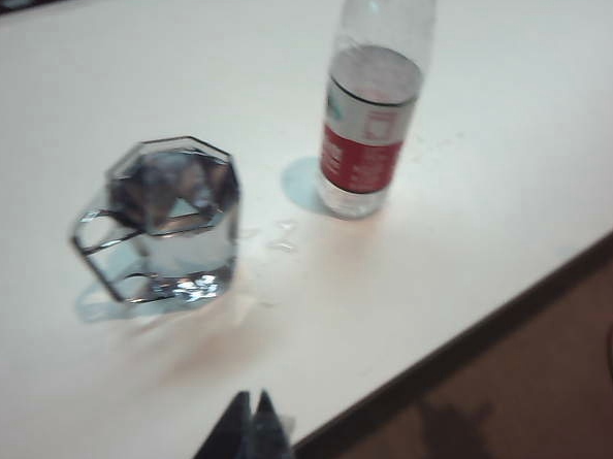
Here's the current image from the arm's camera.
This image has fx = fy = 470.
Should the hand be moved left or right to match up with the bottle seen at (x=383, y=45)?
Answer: right
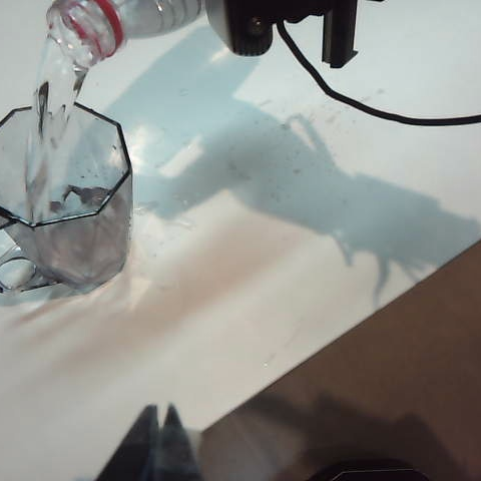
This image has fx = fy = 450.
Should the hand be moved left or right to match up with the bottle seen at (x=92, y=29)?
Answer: left
